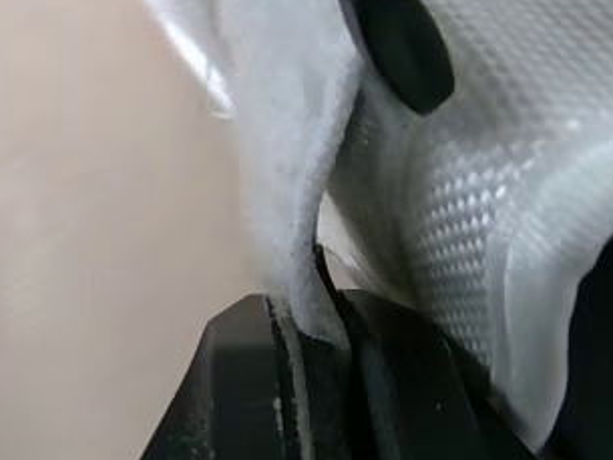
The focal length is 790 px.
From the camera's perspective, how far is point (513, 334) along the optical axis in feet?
0.24

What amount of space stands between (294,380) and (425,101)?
1.07 inches

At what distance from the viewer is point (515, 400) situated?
2.98 inches

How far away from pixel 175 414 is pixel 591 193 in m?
0.04

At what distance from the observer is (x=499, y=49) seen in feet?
0.24

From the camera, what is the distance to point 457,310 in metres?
0.08

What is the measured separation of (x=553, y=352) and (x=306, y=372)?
0.076 ft

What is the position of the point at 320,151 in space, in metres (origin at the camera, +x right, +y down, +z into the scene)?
(0.001, -0.007, 0.071)

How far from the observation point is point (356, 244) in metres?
0.08

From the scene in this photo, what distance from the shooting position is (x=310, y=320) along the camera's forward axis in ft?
0.24

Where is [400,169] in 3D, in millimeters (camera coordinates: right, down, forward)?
(9, -6, 76)

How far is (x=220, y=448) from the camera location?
0.202 ft

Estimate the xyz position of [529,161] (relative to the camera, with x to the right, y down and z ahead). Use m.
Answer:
(0.018, -0.006, 0.066)

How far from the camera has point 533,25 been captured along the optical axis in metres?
0.07

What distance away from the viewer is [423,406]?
6.5 centimetres
